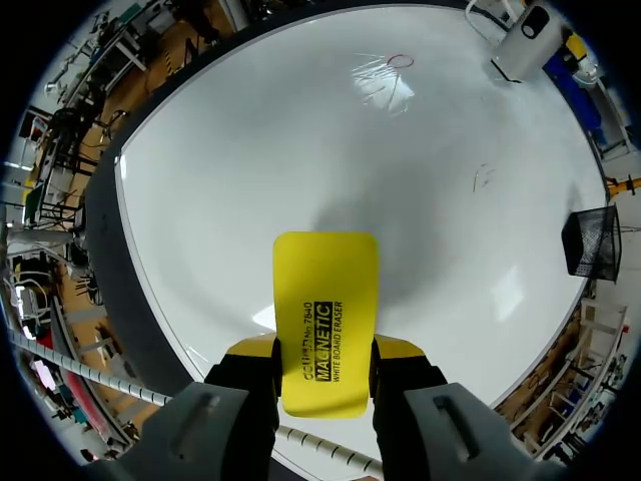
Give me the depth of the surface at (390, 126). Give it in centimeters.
About 15.8 cm

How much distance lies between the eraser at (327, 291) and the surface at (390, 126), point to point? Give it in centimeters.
About 15.3 cm

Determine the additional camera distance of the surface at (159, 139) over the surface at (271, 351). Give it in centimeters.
About 9.3 cm

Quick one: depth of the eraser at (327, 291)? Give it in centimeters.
About 8.8 cm

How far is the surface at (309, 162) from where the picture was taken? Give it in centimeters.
About 16.1 cm

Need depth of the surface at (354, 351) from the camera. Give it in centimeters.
About 8.7 cm

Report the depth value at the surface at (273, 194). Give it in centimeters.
About 16.2 cm

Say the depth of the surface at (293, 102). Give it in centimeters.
About 16.3 cm

